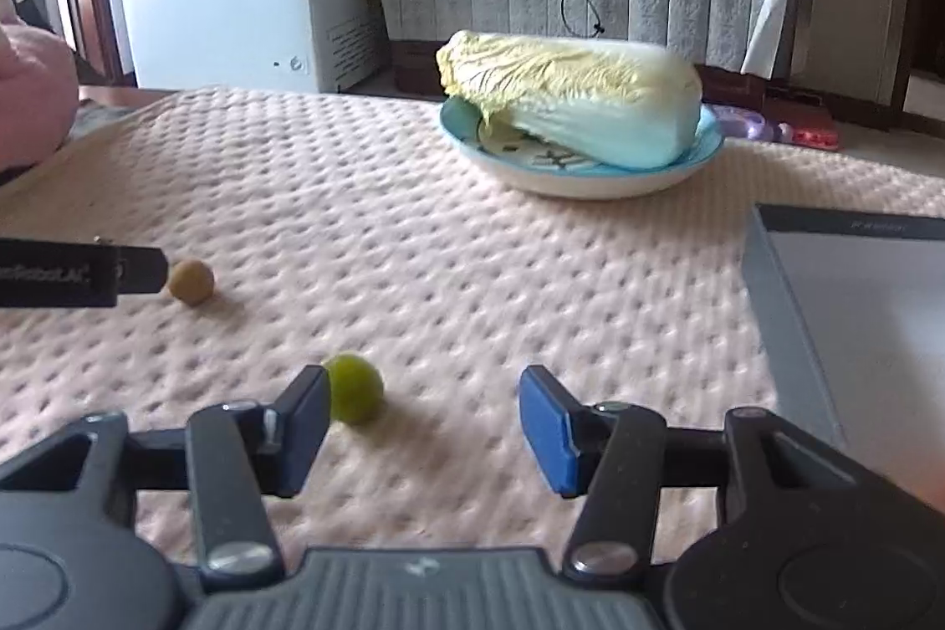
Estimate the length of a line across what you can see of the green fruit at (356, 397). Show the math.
Real span ≈ 2.8 cm
Endpoints: (351, 354), (360, 424)
Span in pixels = √((360 − 351)² + (424 − 354)²) = 71 px
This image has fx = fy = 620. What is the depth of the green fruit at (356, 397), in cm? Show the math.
Distance from the camera = focal length × real span ÷ span in pixels = 620 × 2.8 ÷ 71 = 24.5 cm
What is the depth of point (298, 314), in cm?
30.1
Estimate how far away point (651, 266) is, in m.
0.319
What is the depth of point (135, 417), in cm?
23.8
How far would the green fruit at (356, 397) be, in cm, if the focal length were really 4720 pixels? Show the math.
Distance from the camera = focal length × real span ÷ span in pixels = 4720 × 2.8 ÷ 71 = 186.1 cm
